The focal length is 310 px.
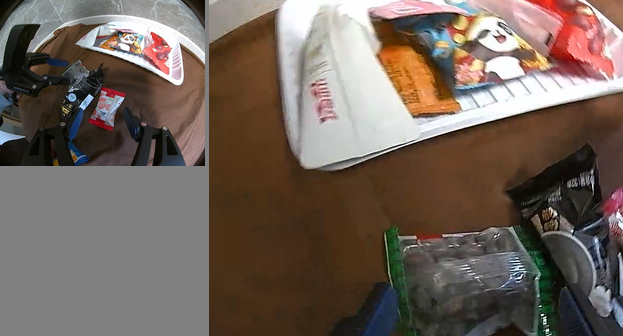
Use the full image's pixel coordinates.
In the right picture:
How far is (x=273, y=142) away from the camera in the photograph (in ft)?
0.774

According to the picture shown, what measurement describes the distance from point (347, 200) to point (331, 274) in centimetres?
5.0

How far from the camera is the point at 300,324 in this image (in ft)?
0.530

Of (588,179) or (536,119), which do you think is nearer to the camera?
(588,179)

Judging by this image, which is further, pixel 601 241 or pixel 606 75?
pixel 606 75

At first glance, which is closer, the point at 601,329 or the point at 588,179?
the point at 601,329

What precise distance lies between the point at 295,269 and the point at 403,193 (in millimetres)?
86

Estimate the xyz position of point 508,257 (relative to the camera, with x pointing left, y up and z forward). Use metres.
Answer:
(-0.049, -0.049, 0.158)

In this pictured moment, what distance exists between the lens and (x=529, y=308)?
5.69 inches

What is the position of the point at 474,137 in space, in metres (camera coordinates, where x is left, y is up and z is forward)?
(-0.042, 0.022, 0.223)

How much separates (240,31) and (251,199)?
207 millimetres

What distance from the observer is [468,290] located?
0.147m

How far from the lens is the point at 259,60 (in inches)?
11.45

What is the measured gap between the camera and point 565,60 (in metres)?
0.250

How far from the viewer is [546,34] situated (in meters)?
0.253

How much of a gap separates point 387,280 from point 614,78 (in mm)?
261

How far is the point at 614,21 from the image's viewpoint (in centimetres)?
34.1
